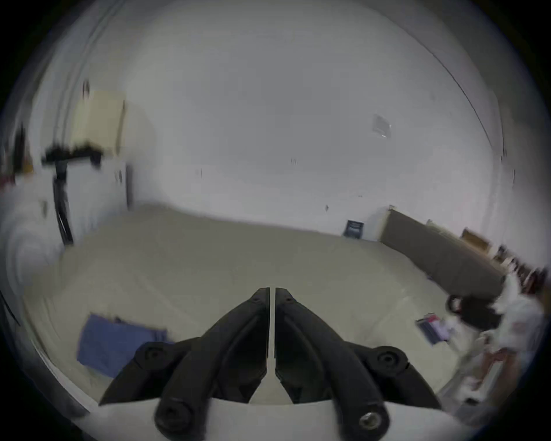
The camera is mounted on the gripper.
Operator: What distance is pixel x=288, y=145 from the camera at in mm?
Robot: I'd say 1048 millimetres.
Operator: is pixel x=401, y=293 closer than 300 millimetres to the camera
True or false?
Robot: false
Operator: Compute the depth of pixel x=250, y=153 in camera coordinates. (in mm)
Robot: Depth: 1047 millimetres.
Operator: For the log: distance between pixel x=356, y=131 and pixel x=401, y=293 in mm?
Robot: About 1123 millimetres, straight-line.
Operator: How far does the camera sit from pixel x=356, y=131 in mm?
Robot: Around 1036 millimetres.
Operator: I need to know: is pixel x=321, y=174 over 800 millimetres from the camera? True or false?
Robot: true
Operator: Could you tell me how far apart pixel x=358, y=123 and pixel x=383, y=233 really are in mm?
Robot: It comes to 938 millimetres.
